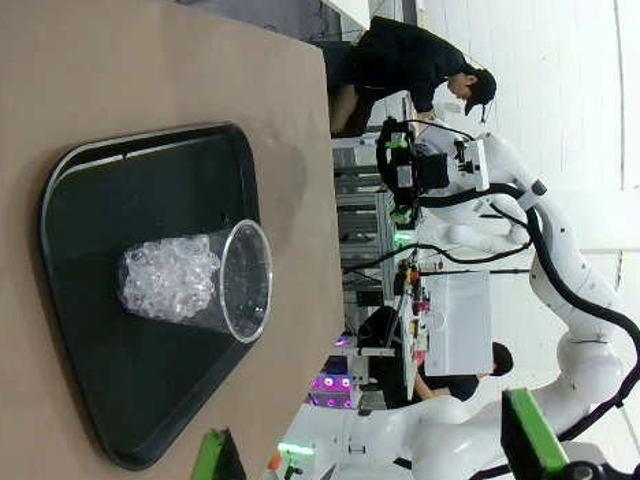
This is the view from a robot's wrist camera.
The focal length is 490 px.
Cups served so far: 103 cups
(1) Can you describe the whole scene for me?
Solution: The view is turned on its side and shows a clear plastic cup with ice-like pieces on a black tray, which rests on a brown table. A white robot arm with black cables stands beyond the table. Two people in dark clothes and caps are in the background of a bright, white-walled room.
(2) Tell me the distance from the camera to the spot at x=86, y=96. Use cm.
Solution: 34.1 centimetres from the camera.
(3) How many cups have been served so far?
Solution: 103 cups
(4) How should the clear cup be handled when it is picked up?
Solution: Grip its sides gently and keep it upright so that the thin plastic isn't crushed and nothing spills.
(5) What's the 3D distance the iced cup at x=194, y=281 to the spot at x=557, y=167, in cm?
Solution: The distance is about 384.7 centimetres.
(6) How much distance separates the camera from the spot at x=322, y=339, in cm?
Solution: Close to 92.0 centimetres.
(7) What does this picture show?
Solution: It shows a clear cup of ice-like pieces on a black tray, with a white robot arm and two people in the background.
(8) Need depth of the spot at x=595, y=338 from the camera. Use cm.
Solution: The depth is 76.4 centimetres.
